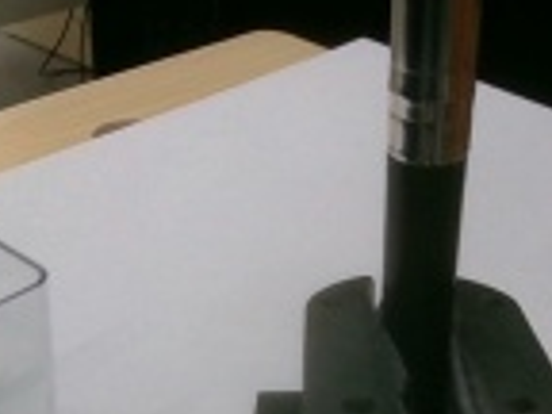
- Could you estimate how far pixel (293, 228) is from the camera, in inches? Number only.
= 17.9
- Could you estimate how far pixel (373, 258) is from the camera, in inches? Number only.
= 17.3
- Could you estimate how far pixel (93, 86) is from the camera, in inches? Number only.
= 25.0
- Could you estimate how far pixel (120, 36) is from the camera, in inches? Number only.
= 60.2
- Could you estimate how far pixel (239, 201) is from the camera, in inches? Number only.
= 18.7
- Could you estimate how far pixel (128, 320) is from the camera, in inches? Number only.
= 14.8
